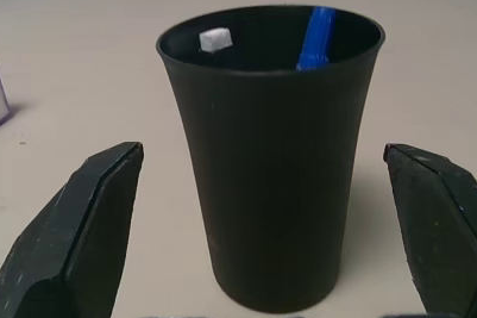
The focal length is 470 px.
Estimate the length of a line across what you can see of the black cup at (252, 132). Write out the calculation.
Actual span ~ 12.5 cm
Edges: (222, 288), (277, 6)
Apparent span = sqrt((277 - 222)**2 + (288 - 6)**2) = 287 px
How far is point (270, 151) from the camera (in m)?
0.15
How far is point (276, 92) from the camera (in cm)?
14.0
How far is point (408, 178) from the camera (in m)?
0.11
